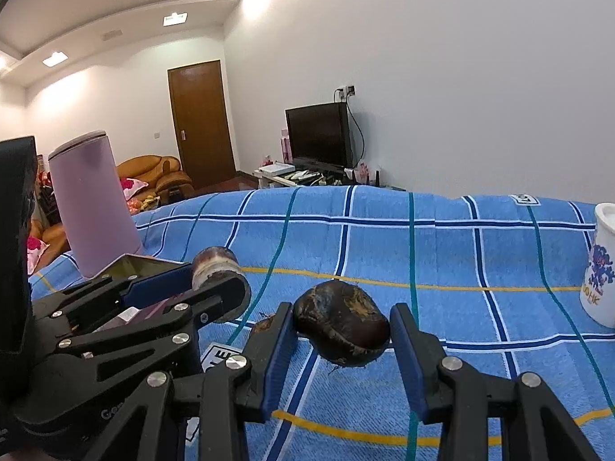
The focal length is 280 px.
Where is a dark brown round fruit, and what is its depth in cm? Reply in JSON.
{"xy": [343, 329], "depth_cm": 10.3}
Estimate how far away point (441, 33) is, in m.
0.984
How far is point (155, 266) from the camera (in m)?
0.267
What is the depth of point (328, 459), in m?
0.120
